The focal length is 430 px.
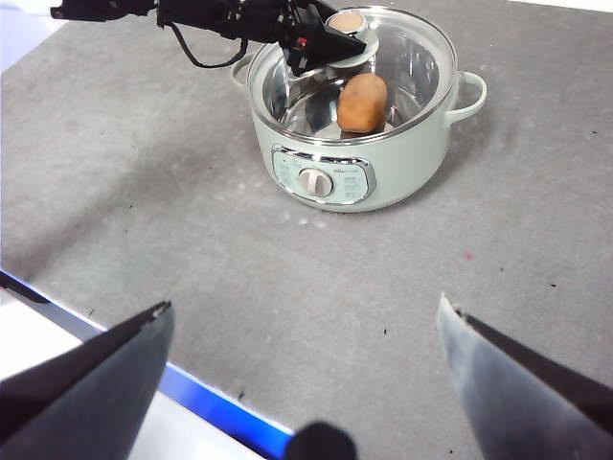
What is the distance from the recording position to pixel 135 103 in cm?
73.2

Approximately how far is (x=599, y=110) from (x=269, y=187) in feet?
1.490

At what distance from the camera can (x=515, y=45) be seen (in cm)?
67.8

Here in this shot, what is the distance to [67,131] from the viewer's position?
0.713 metres

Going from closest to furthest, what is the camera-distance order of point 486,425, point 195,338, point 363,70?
point 486,425, point 195,338, point 363,70

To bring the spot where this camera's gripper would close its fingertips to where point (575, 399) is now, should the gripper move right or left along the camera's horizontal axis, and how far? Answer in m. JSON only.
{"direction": "right", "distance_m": 0.049}

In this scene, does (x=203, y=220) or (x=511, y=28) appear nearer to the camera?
(x=203, y=220)

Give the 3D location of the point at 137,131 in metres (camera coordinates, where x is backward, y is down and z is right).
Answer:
(-0.690, -0.154, -0.281)

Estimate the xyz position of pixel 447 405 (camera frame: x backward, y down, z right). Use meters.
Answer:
(-0.407, 0.166, 0.125)

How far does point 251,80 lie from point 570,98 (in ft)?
1.433

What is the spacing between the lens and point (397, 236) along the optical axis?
518 mm

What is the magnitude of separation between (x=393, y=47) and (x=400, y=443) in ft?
1.440

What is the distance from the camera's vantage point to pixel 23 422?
0.068 m

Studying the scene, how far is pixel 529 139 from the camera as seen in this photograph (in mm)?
570

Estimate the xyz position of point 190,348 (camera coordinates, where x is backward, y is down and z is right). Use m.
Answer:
(-0.475, 0.132, -0.136)

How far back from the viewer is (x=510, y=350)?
10.1 centimetres

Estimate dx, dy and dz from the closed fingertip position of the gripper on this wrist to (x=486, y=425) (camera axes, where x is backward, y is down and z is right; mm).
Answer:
(27, 23, 43)

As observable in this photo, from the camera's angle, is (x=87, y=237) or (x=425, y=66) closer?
(x=425, y=66)

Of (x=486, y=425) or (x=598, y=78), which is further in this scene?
(x=598, y=78)

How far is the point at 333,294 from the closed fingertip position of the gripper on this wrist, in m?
0.357

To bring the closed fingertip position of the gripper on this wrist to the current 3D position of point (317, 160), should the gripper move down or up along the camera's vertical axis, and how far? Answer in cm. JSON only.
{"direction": "up", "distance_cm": 9.7}

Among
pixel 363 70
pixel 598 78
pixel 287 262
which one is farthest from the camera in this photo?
pixel 598 78

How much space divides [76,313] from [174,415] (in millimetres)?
187

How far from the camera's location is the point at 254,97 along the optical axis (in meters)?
0.503

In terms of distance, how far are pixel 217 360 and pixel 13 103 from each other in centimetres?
65.6

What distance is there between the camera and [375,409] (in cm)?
41.4

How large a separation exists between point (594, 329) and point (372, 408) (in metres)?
0.232
